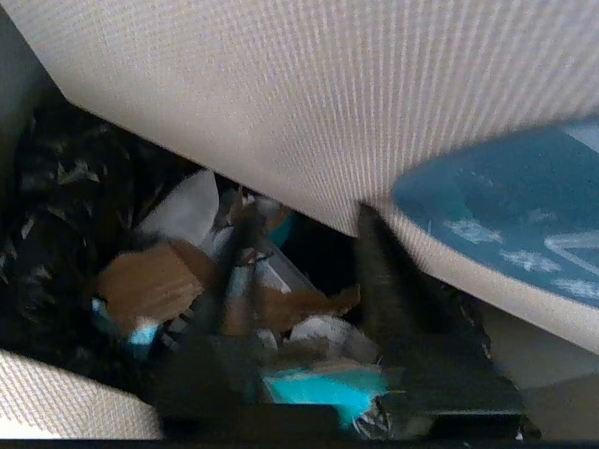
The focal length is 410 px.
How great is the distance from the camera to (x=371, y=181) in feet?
0.39

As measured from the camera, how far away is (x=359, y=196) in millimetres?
129

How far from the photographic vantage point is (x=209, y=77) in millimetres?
100

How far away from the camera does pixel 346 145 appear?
0.349 feet

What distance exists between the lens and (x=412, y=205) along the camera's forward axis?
119 millimetres

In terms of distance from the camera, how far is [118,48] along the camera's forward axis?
102 mm

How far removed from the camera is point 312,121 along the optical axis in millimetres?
102

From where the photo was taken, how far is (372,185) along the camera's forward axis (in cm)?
12.0
